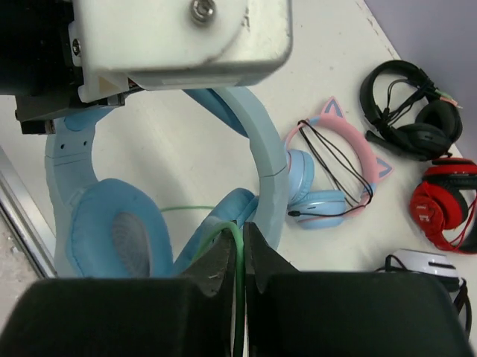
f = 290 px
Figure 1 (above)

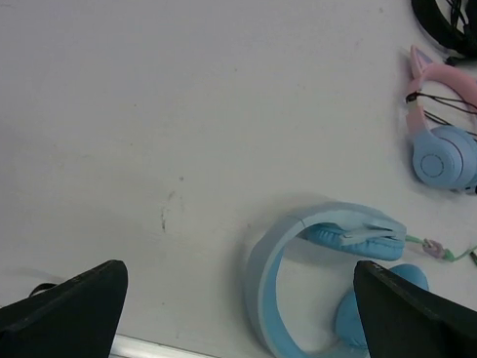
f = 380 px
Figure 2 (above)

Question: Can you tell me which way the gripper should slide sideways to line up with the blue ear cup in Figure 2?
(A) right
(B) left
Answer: A

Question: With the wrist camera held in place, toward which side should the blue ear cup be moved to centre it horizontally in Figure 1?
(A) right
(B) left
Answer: A

